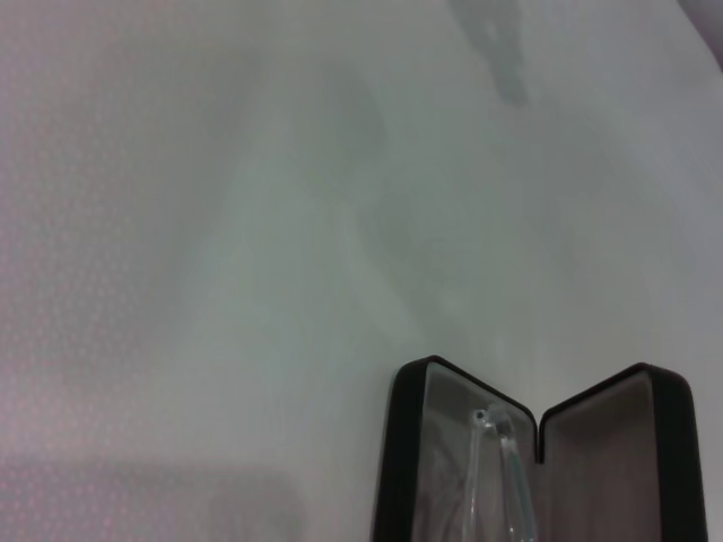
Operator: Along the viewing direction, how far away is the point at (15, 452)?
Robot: 13.8cm
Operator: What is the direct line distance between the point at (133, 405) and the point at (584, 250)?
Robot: 26.2cm
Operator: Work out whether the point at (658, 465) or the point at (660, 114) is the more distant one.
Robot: the point at (660, 114)
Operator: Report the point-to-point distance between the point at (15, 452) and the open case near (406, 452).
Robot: 10.5cm
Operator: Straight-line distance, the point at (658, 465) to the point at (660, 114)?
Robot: 39.5cm
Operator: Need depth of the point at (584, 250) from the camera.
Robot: 35.7cm
